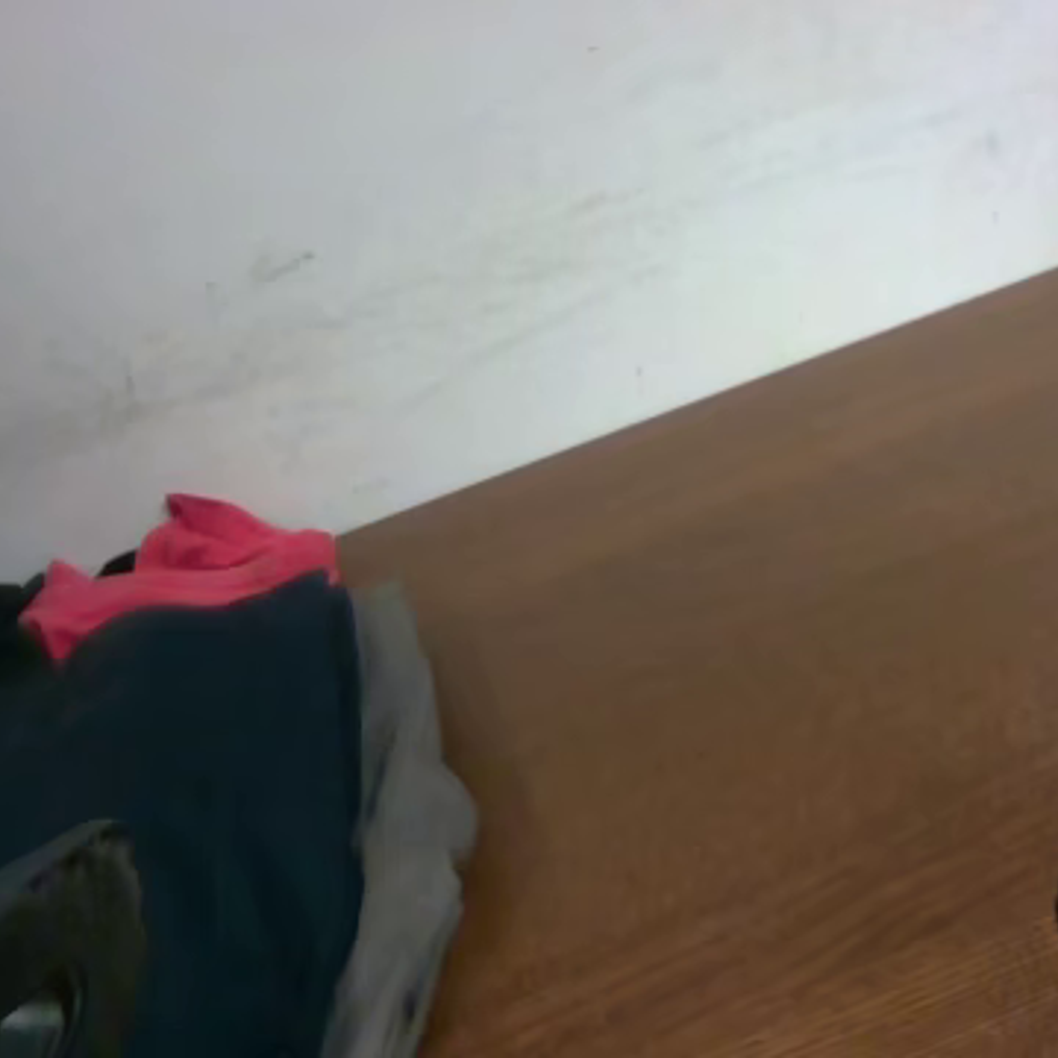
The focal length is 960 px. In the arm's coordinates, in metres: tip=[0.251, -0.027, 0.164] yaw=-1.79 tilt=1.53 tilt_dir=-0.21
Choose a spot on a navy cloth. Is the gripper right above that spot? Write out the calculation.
Navy cloth: pixel (107, 794)
Where the gripper would land: below the image
Gap right in the image ≈ -0.229 m
Gap up in the image ≈ 0.195 m
Image right, in the arm's axes = (cos(yaw), sin(yaw)) = (cos(-1.79), sin(-1.79)) = (-0.217, -0.976)
Image up, in the arm's axes = (-sin(yaw), cos(yaw)) = (0.976, -0.217)
Move = gap right × image right + gap up × image up = -0.229 × (-0.217, -0.976) + 0.195 × (0.976, -0.217) = (0.240, 0.181) m
Target = tip + move = (0.251, -0.027) + (0.240, 0.181) = (0.491, 0.154) m
Distance to move = √(0.240² + 0.181²) = 0.301 m
Lined up (within 0.02 m)? 0.301 ≥ 0.02, so no
